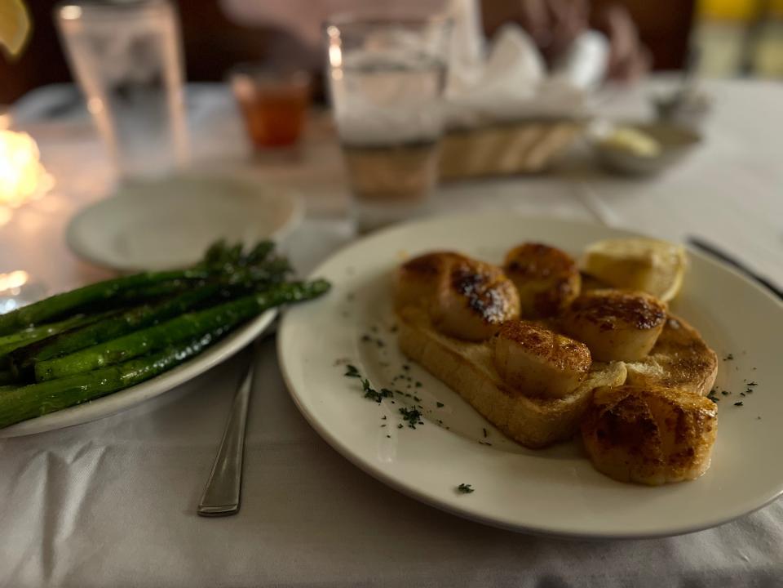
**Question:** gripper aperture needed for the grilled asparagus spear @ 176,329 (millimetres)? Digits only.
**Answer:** 12

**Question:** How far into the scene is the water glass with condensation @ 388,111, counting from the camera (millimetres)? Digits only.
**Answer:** 568

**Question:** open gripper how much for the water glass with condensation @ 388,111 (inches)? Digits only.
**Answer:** 2.9

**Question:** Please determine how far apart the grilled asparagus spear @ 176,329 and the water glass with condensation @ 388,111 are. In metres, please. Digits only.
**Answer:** 0.235

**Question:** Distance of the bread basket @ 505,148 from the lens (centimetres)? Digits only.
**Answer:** 65.1

